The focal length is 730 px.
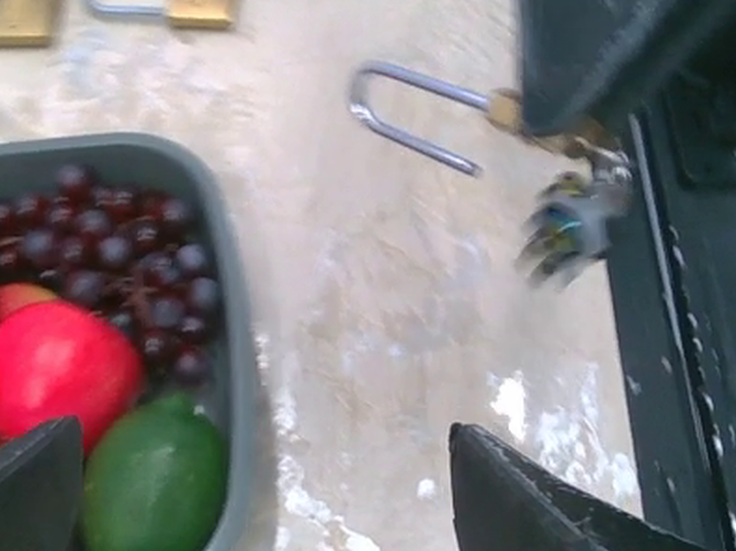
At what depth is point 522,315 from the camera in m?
0.419

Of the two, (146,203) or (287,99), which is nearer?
(146,203)

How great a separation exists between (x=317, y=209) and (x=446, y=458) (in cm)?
17.1

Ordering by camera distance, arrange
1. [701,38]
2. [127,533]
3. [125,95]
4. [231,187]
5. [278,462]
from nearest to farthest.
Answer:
[701,38], [127,533], [278,462], [231,187], [125,95]

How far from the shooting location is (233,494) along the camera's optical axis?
29.8cm

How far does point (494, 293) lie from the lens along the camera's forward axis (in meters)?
0.426

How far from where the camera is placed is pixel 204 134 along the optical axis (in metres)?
0.476

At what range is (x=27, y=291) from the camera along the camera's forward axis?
0.370 meters

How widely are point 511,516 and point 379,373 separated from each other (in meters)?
0.293

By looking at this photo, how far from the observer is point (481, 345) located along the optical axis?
1.343ft

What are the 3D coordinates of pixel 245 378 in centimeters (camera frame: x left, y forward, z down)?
(5.6, 32.7, 4.7)

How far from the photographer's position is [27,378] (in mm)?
309

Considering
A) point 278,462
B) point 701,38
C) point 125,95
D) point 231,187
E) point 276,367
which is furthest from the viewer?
point 125,95

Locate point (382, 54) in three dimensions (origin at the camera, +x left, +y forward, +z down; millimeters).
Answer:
(-9, 517, -153)

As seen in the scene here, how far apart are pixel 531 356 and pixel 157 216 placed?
0.219 metres

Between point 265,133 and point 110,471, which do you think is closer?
point 110,471

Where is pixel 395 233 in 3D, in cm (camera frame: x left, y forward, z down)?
(-1.6, 44.4, -2.5)

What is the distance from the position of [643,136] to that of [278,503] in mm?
332

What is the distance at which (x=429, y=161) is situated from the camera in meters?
0.472

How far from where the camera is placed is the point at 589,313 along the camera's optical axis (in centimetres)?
42.2

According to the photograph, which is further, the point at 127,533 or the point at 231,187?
the point at 231,187

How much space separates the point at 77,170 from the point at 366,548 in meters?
0.250

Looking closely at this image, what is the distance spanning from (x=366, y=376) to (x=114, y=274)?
145mm
